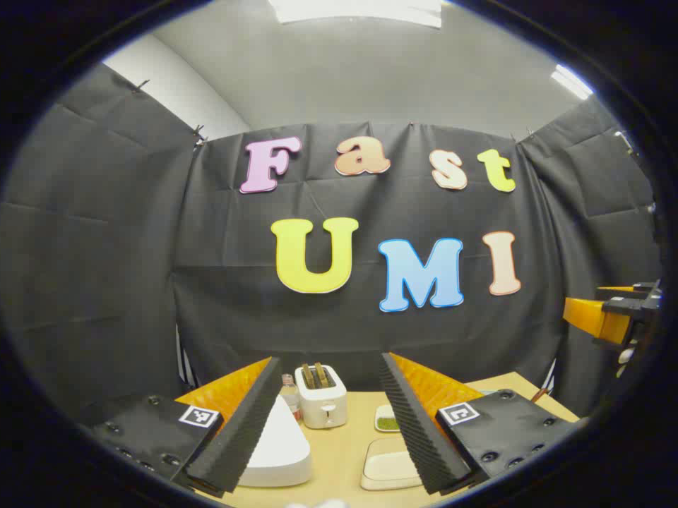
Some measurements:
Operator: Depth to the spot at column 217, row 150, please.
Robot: Approx. 37.8 in
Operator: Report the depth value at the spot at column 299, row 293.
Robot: Approx. 33.3 in
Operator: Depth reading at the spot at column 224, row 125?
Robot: Approx. 67.9 in
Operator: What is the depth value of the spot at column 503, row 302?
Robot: Approx. 29.1 in
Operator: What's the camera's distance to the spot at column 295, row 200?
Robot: Approx. 36.2 in
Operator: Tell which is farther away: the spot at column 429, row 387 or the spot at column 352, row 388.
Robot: The spot at column 352, row 388
